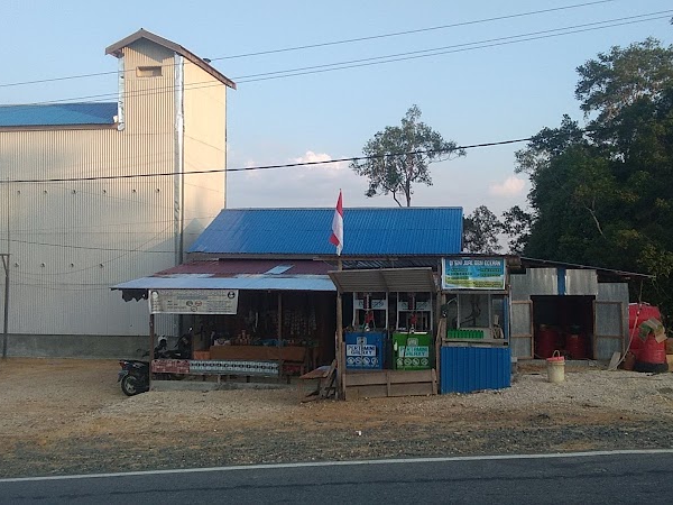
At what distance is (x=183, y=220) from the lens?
2692 centimetres

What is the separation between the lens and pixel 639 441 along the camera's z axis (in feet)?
31.6

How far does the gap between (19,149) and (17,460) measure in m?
19.7

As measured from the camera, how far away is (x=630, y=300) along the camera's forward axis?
89.8 feet

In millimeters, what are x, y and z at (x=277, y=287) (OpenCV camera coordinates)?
(-1409, 849, 18032)

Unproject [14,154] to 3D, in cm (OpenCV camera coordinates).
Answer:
(-1180, -359, 2792)

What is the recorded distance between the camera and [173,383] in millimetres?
18726

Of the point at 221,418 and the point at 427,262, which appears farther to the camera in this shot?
the point at 427,262

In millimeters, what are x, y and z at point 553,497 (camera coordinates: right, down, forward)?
(2053, 2319, 6987)

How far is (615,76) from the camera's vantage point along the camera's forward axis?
38.1m

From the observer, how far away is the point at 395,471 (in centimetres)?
835

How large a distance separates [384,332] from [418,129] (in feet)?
97.2

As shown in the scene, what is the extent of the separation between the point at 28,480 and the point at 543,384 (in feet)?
34.5

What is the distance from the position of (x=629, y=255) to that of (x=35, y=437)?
20097 millimetres

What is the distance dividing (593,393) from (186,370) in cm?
974

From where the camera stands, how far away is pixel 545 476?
7.82 metres

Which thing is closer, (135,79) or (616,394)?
(616,394)

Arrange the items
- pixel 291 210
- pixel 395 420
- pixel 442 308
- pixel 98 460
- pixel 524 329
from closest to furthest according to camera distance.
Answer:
pixel 98 460 → pixel 395 420 → pixel 442 308 → pixel 524 329 → pixel 291 210

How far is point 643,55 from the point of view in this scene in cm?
3769

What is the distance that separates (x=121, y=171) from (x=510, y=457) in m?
21.3

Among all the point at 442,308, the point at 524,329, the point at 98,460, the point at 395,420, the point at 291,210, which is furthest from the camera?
the point at 291,210

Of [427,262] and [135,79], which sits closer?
[427,262]

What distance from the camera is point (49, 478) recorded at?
905cm
